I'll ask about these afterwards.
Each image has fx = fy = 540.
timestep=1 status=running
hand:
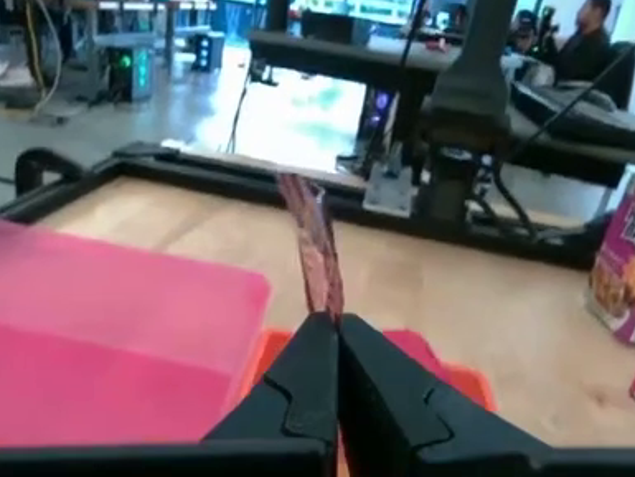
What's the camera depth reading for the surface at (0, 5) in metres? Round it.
Roughly 4.1m
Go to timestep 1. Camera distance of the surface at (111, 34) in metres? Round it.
Roughly 4.3m
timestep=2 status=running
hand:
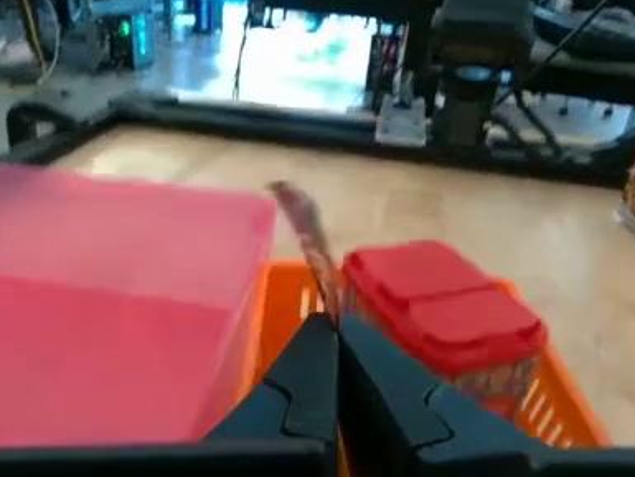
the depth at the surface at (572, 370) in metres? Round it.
Roughly 0.3m
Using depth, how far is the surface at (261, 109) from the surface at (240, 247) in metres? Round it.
Roughly 0.4m
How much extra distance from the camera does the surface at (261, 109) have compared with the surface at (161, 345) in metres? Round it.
Roughly 0.4m
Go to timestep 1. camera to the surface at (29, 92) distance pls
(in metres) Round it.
Roughly 4.0m
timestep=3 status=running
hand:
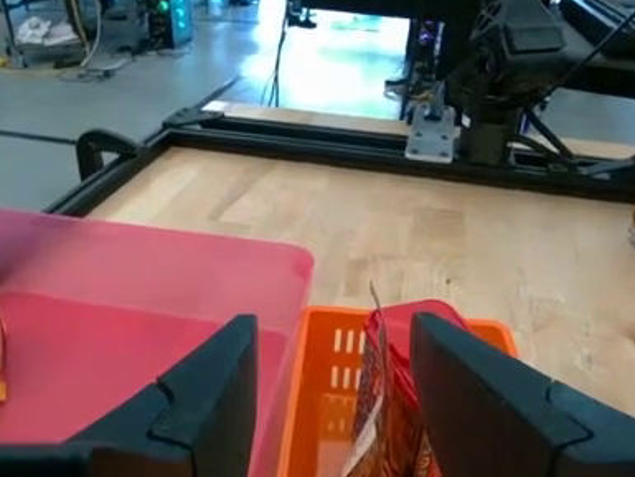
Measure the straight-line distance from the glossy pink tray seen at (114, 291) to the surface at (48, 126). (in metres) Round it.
Roughly 3.0m
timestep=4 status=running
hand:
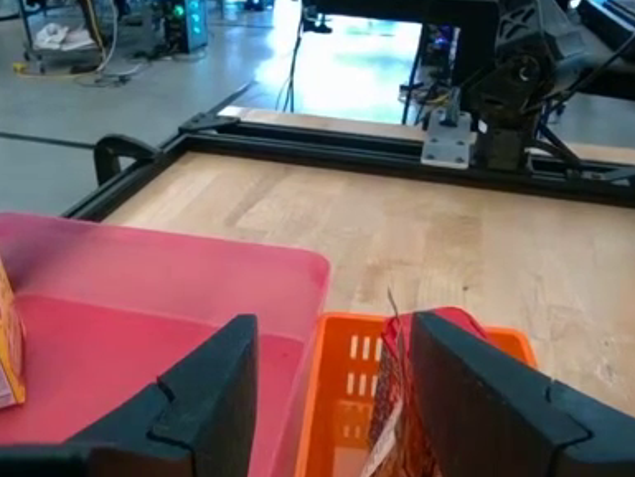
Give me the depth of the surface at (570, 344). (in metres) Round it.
Roughly 0.4m
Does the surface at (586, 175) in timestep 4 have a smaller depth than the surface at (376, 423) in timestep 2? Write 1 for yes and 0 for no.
0
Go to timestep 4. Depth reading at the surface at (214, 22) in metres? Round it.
Roughly 5.4m
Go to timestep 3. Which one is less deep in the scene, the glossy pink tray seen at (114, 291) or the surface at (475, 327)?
The surface at (475, 327)
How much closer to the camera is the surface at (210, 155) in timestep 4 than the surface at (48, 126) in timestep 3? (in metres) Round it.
2.3m
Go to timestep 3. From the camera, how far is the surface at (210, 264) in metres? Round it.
Roughly 0.4m
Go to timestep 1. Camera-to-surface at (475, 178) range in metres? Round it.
Roughly 0.6m
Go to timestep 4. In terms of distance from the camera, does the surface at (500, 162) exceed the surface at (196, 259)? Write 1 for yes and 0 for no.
1
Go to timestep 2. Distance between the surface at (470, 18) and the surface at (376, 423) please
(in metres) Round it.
Roughly 0.5m
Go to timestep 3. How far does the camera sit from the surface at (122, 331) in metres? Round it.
Roughly 0.4m
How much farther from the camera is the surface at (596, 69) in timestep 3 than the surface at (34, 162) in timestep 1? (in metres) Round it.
0.3m
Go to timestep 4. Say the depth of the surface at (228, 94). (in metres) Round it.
Roughly 3.6m
